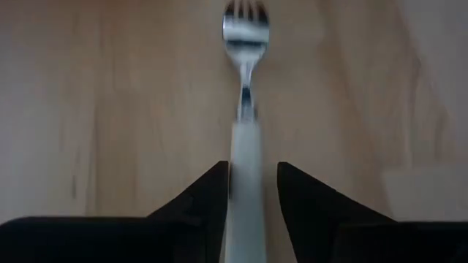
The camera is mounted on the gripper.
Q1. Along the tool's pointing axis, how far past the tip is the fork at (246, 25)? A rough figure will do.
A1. Roughly 3 cm.

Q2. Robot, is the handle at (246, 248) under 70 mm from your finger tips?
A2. yes

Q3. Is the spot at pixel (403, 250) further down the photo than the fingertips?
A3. Yes.

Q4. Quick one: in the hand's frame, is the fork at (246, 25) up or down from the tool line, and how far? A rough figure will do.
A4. 7 cm up.

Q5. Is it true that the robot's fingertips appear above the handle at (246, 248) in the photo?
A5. Yes.

